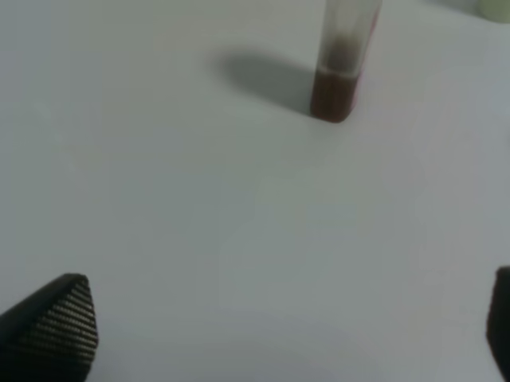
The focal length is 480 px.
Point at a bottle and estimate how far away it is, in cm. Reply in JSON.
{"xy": [343, 64], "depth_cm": 38.5}
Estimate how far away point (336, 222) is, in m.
0.365
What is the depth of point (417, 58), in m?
0.506
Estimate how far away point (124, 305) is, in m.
0.316
